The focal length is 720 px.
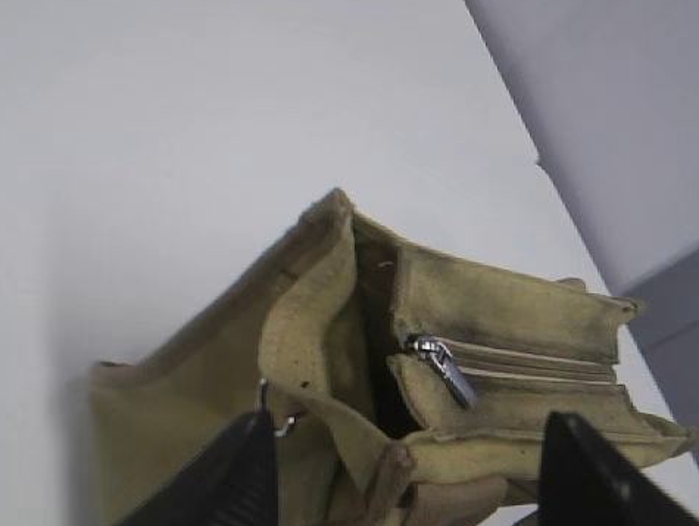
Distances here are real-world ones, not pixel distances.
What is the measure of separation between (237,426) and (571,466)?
1.94 inches

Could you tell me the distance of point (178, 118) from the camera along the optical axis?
1.713 ft

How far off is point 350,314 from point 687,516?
0.191 m

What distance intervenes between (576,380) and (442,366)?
109 millimetres

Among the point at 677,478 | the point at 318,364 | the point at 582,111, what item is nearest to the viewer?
the point at 318,364

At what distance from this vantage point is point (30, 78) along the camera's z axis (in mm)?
461

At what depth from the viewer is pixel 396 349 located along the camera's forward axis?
27.2cm

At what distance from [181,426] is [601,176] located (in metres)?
0.713

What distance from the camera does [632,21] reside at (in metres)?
0.859

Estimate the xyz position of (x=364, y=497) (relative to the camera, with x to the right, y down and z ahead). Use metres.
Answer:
(0.005, 0.071, 0.220)

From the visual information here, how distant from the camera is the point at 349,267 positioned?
0.841 ft

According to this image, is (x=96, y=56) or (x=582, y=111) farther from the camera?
(x=582, y=111)

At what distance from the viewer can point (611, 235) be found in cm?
88.6

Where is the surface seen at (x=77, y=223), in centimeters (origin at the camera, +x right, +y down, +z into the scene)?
(-15.4, -2.2, 42.3)

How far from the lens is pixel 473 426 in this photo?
279mm

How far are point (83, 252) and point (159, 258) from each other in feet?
0.148

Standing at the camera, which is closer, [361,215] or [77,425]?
[361,215]

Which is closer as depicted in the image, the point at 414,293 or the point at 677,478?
the point at 414,293

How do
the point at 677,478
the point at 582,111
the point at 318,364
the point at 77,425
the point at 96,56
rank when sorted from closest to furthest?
1. the point at 318,364
2. the point at 77,425
3. the point at 96,56
4. the point at 677,478
5. the point at 582,111

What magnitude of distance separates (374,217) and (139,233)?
0.719 ft

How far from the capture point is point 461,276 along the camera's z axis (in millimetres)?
305

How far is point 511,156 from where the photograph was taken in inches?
33.17

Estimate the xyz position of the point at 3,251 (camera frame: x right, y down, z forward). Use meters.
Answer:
(-0.177, -0.006, 0.387)
